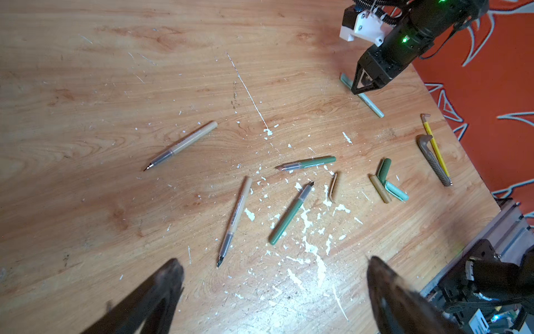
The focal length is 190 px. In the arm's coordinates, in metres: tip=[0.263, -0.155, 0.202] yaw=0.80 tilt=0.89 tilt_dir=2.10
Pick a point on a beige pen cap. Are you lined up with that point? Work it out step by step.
Beige pen cap: at (332, 188)
Where the gripper would land if lowered vertically: (228, 251)
Error right in the image: about 0.181 m
Error up in the image: about 0.095 m
Image right, in the arm's axes = (cos(yaw), sin(yaw)) = (cos(0.80), sin(0.80)) = (0.697, 0.717)
Image up, in the arm's axes = (-sin(yaw), cos(yaw)) = (-0.717, 0.697)
Move = error right * image right + error up * image up = 0.181 * (0.697, 0.717) + 0.095 * (-0.717, 0.697) = (0.058, 0.196) m
Target = tip + move = (0.263, -0.155) + (0.058, 0.196) = (0.321, 0.041) m
Distance to move = sqrt(0.058^2 + 0.196^2) = 0.204 m
Lined up (within 0.02 m)? 0.204 >= 0.02, so no
